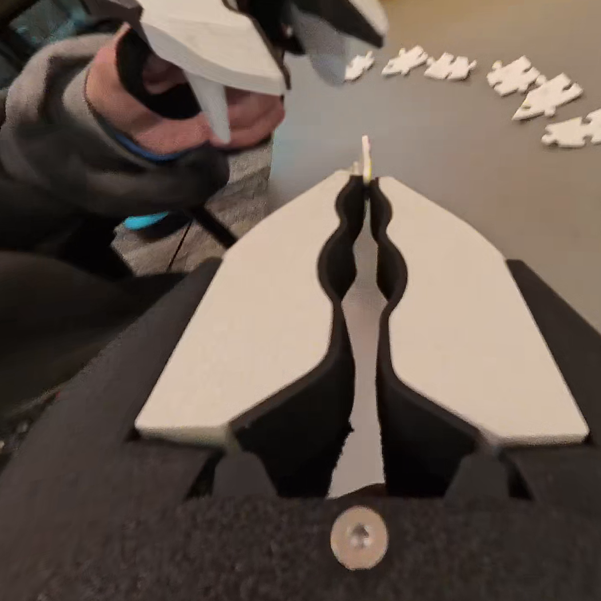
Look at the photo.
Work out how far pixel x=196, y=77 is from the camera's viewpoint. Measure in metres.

0.163

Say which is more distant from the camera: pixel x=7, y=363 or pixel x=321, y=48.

pixel x=7, y=363

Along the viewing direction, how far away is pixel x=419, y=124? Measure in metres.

0.294

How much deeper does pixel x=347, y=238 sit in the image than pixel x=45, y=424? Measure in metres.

0.028

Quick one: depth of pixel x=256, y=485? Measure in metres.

0.063

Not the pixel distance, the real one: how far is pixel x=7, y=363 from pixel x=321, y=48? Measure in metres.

0.235

